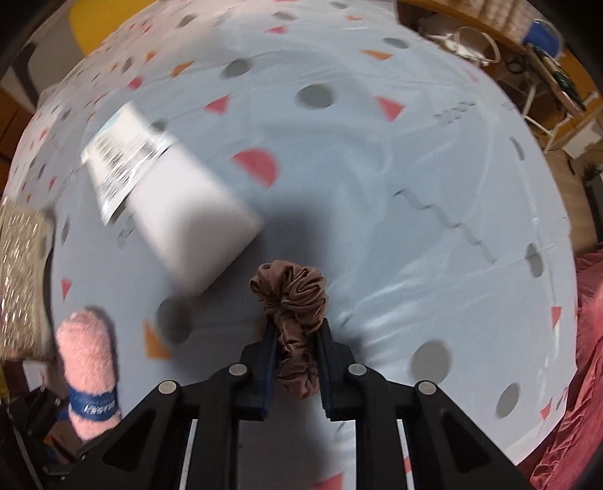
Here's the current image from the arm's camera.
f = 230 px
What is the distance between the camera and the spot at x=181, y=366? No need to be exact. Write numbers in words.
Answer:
One hundred twenty-nine millimetres
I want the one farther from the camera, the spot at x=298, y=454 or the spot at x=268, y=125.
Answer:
The spot at x=268, y=125
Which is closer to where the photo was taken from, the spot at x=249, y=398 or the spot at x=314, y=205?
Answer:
The spot at x=249, y=398
